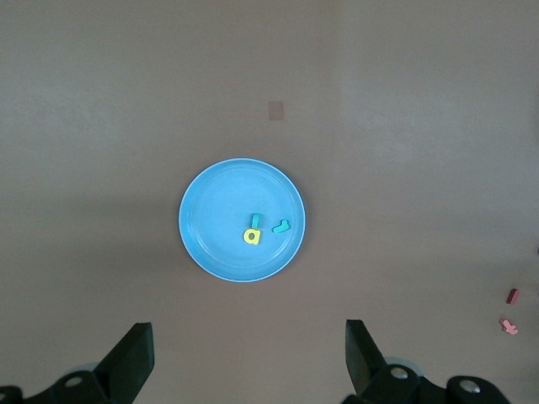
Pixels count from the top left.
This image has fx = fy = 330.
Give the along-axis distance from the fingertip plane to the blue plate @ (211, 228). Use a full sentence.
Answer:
Projected onto the approach axis, the distance from the fingertips to the blue plate @ (211, 228) comes to 36.7 cm.
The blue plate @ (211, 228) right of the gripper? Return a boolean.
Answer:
False
